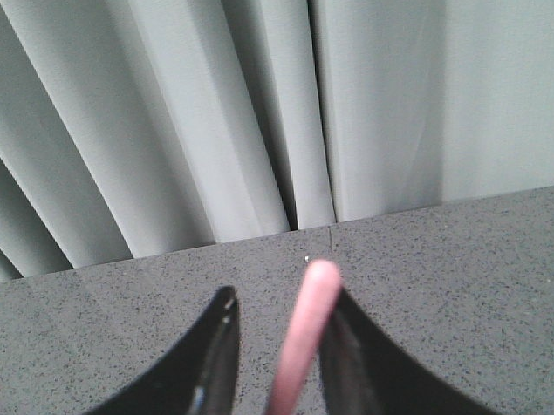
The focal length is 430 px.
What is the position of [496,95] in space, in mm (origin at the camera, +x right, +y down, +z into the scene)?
(207, -106, 407)

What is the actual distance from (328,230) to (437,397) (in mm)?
391

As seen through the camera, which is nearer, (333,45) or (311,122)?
(333,45)

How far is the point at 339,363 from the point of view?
0.287 ft

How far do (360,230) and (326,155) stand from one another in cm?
8.5

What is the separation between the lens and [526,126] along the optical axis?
412 millimetres

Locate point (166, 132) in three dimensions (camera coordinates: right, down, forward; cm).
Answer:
(-11.7, -7.9, 45.1)

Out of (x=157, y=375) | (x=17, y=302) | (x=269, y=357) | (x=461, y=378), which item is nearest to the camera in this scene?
(x=157, y=375)

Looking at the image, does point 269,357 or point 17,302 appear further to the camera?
point 17,302

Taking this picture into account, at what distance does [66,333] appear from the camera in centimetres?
42.2

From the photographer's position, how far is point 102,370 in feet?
1.222

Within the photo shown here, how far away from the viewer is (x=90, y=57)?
390mm

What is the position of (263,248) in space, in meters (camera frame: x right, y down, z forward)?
(-0.014, 0.044, 0.455)

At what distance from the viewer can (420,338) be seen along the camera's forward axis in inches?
12.76

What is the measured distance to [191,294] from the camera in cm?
42.4

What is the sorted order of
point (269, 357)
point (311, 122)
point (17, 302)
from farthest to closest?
point (17, 302)
point (311, 122)
point (269, 357)

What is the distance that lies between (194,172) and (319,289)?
0.368 m

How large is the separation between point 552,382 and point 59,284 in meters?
0.473

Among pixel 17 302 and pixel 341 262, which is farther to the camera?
pixel 17 302

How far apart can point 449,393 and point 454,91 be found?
16.12 inches

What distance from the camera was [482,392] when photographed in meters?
0.281

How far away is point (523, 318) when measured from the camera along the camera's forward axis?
317 mm

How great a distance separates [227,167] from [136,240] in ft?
0.473
